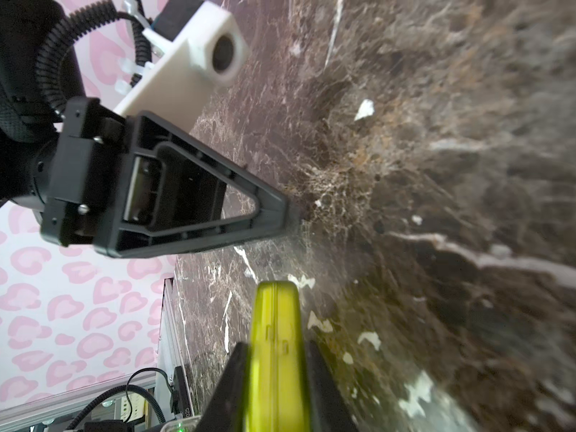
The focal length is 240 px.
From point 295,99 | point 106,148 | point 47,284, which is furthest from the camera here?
point 47,284

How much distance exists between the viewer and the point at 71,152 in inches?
3.98

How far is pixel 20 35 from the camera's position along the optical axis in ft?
0.395

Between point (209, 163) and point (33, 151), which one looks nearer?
point (209, 163)

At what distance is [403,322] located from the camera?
0.102 meters

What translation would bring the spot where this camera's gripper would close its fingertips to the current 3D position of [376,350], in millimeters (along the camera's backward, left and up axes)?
(-16, -45, -6)

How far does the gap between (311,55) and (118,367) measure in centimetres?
79.3

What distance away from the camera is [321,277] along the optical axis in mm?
141

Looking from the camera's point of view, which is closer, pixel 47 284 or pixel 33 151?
pixel 33 151

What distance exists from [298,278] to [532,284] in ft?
0.353

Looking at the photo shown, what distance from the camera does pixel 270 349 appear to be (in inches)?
3.23

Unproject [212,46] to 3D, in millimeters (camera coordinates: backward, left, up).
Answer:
(-134, 43, 89)

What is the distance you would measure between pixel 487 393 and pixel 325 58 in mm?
158

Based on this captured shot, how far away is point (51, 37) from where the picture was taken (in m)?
0.128

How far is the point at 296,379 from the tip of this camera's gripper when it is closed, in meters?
0.020

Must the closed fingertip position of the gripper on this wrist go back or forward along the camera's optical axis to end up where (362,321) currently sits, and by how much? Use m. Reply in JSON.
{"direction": "forward", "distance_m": 0.023}

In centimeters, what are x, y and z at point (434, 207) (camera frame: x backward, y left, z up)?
(-9.3, -5.4, 0.3)

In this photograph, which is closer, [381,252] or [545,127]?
[545,127]

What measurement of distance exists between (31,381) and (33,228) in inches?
13.90

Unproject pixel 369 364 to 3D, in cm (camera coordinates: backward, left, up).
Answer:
(-11.4, -3.7, -6.4)

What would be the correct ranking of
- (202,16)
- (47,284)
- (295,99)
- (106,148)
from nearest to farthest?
1. (106,148)
2. (202,16)
3. (295,99)
4. (47,284)

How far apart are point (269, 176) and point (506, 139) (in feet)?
0.457

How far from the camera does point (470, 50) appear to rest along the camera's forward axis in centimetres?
8.7

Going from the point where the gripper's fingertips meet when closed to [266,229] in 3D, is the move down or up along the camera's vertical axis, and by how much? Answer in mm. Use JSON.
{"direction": "up", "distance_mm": 45}

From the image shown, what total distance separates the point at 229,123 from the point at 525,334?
0.265 m

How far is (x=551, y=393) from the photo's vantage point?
69 millimetres

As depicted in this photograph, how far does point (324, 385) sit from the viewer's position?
71 mm
